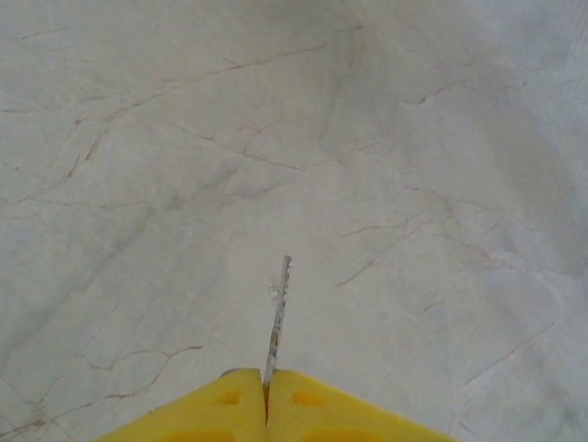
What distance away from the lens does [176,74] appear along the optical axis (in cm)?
19.2

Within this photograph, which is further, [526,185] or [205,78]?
[526,185]

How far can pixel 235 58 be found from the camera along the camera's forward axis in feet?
0.70

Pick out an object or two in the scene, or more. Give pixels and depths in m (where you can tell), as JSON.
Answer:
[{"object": "key", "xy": [279, 315]}, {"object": "counter", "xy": [48, 148], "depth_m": 0.153}]

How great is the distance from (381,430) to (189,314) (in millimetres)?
106

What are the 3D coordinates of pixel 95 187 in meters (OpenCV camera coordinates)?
(-0.062, -0.011, 0.159)

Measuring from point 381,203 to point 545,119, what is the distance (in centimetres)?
21.9

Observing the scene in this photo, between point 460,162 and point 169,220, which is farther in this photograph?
point 460,162

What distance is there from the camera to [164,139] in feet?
0.59

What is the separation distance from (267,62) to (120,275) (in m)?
0.12

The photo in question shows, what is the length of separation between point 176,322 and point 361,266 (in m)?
0.09

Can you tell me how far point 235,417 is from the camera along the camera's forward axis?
0.07 m

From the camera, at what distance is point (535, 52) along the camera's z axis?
42.5 centimetres

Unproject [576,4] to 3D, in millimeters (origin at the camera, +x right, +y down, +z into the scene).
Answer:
(288, -221, 535)

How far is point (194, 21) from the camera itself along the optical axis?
20.4 cm

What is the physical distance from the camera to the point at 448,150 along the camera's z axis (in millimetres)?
296

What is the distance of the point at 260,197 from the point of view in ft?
0.66

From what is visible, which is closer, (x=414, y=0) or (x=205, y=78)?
(x=205, y=78)
